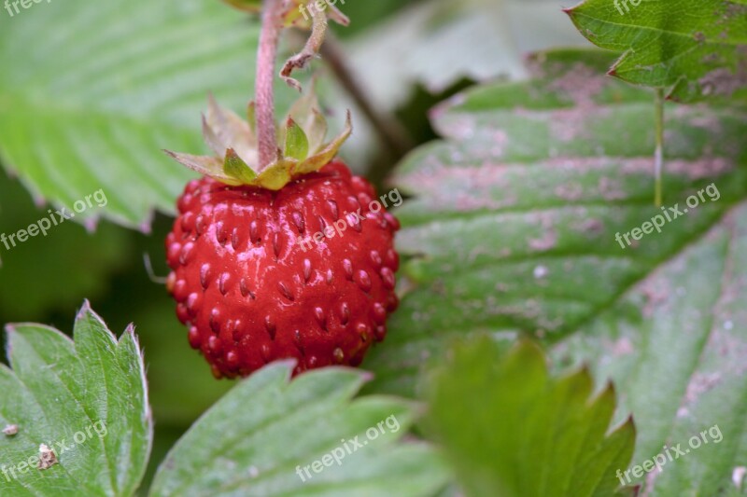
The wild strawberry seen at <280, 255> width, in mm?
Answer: about 13mm
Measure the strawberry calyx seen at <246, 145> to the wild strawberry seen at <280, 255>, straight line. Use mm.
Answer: about 9mm
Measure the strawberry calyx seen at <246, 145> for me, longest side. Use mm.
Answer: about 11mm
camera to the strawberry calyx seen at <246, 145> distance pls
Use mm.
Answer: about 76mm
